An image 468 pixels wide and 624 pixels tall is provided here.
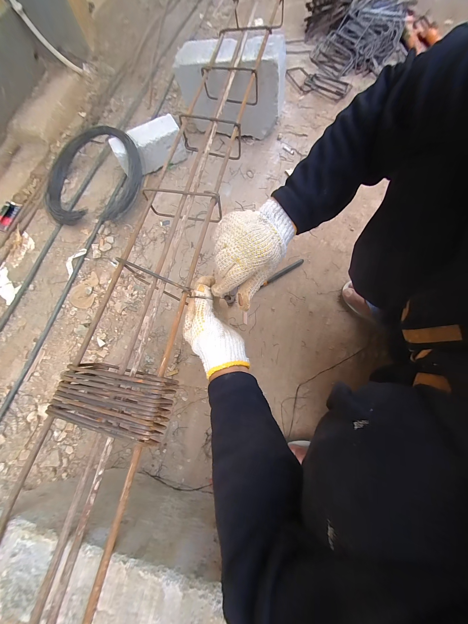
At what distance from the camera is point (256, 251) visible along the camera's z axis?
252 millimetres

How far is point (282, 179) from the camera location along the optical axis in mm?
658

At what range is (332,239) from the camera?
0.57 m

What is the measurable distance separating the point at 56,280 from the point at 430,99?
2.481ft

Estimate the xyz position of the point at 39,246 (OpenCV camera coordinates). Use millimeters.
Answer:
(-550, -186, 614)

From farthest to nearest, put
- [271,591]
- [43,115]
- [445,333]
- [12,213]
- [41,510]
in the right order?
[43,115]
[12,213]
[41,510]
[445,333]
[271,591]

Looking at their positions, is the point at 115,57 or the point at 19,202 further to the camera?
the point at 115,57

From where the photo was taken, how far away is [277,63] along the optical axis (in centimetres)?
52.7

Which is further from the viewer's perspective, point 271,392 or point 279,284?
point 279,284

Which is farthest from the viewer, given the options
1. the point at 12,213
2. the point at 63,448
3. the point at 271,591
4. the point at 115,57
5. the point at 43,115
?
the point at 115,57

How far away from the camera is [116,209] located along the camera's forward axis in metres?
0.60

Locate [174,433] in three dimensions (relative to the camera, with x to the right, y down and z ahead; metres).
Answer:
(-0.124, 0.255, 0.455)

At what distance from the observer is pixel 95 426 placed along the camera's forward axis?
0.27 metres

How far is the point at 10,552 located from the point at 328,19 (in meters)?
1.53

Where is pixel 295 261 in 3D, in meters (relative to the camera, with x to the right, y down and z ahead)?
(0.161, -0.131, 0.566)

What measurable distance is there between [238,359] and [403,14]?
4.285 ft

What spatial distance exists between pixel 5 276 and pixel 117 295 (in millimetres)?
320

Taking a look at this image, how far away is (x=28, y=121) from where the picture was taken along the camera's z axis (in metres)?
0.74

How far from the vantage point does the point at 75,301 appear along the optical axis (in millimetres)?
566

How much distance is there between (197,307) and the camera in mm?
306

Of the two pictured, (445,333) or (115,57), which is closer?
(445,333)

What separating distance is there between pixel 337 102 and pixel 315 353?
842 millimetres

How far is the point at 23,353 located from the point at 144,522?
1.556 ft
